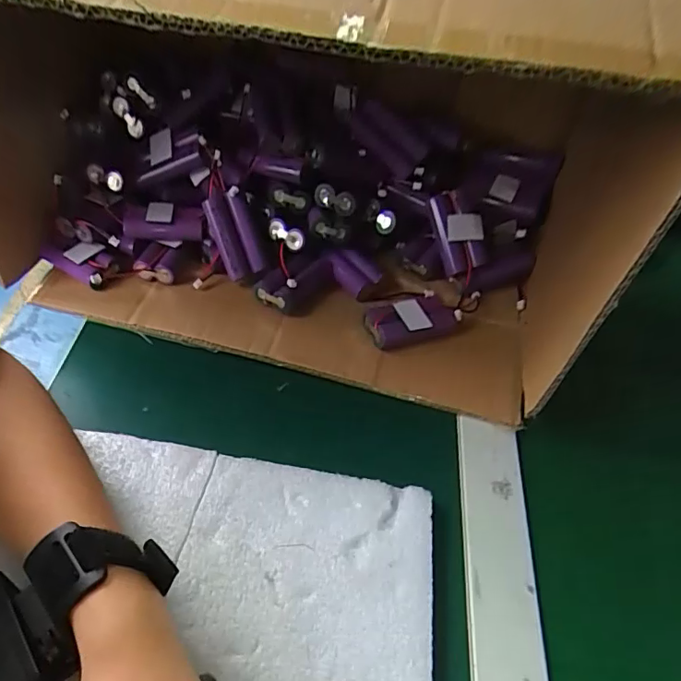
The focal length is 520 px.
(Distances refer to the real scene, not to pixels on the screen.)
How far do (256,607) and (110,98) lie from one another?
1.449 ft

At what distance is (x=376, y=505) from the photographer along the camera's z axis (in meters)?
0.319

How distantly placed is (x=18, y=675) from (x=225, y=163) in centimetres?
40.2

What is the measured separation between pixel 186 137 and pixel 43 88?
0.390 ft

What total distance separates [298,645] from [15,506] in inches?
6.49

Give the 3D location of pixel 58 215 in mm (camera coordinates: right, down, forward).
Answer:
(-238, -102, 433)

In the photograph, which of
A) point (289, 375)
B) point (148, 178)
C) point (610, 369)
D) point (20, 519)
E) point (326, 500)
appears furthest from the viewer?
point (610, 369)

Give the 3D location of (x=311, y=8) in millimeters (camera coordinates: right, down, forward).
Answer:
(-18, -149, 276)

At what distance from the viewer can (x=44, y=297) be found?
41.9 centimetres

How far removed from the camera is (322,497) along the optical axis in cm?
31.8

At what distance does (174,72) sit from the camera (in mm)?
499

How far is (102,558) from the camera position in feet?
0.661

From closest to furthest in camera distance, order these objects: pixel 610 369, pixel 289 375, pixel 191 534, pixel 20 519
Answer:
pixel 20 519
pixel 191 534
pixel 289 375
pixel 610 369

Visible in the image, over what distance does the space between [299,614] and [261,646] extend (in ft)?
0.088

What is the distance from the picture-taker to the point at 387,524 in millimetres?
312

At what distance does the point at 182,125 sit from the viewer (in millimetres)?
465

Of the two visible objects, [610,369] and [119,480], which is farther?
[610,369]

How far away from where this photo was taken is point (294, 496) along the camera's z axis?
31.5cm

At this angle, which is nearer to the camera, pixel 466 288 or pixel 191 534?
pixel 191 534

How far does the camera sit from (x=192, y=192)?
47.7cm

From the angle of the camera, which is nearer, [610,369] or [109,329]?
[109,329]

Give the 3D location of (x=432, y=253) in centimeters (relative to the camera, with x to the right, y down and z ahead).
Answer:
(7.7, -7.2, 51.1)

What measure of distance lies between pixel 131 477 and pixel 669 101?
0.323 m
